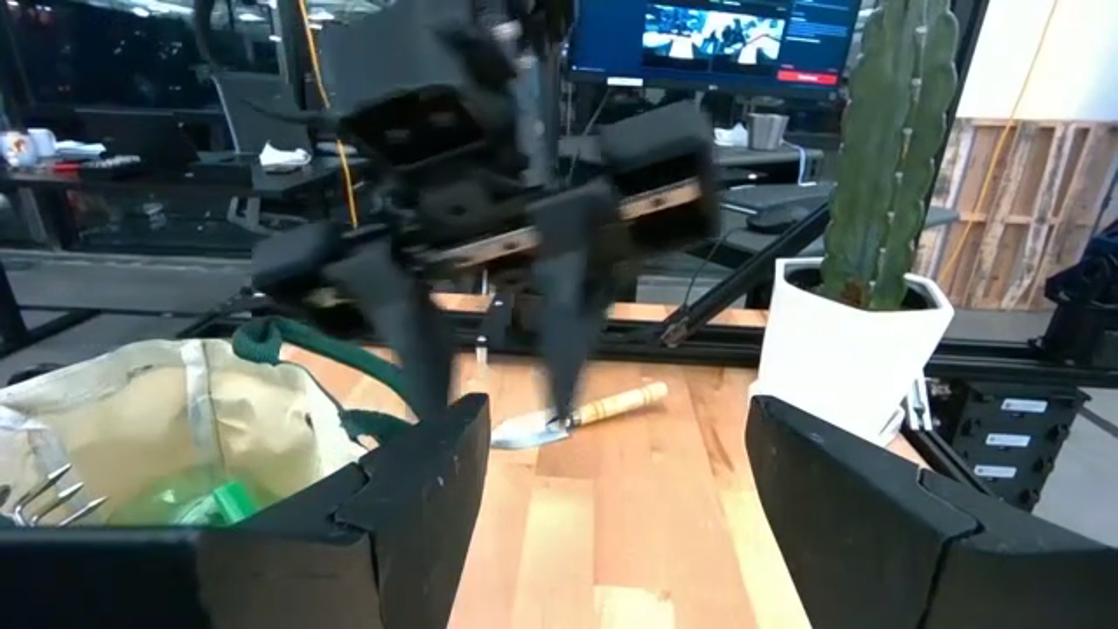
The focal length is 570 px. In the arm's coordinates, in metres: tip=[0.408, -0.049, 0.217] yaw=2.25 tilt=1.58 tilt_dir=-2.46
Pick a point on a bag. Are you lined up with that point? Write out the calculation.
Bag: pixel (168, 409)
Going straight down, the gripper lands: below the image
Gap right in the image ≈ -0.202 m
Gap up in the image ≈ 0.151 m
Image right, in the arm's axes = (cos(yaw), sin(yaw)) = (cos(2.25), sin(2.25)) = (-0.628, 0.778)
Image up, in the arm's axes = (-sin(yaw), cos(yaw)) = (-0.778, -0.628)
Move = gap right × image right + gap up × image up = -0.202 × (-0.628, 0.778) + 0.151 × (-0.778, -0.628) = (0.009, -0.252) m
New position = tip + move = (0.408, -0.049) + (0.009, -0.252) = (0.417, -0.301) m
Distance to move = √(0.009² + (-0.252)²) = 0.252 m
Lined up (within 0.02 m)? 0.252 ≥ 0.02, so no
